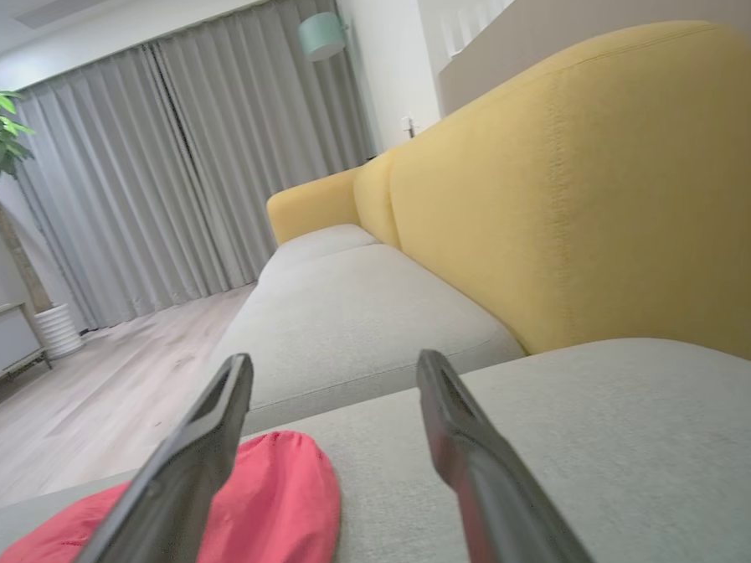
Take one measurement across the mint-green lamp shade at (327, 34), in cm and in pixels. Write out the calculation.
Actual span: about 30.3 cm
Edges: (300, 43), (343, 30)
Span in the image = sqrt((343 - 300)^2 + (43 - 30)^2) = 45 px
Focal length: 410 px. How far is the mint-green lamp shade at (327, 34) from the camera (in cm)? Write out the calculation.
Depth = focal length * actual span / span in the image = 410 * 30.3 / 45 = 276.1 cm
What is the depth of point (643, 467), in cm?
25.8
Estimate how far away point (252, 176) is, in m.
3.51
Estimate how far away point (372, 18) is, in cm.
226.5
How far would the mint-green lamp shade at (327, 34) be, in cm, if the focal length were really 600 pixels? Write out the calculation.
Depth = focal length * actual span / span in the image = 600 * 30.3 / 45 = 404.0 cm
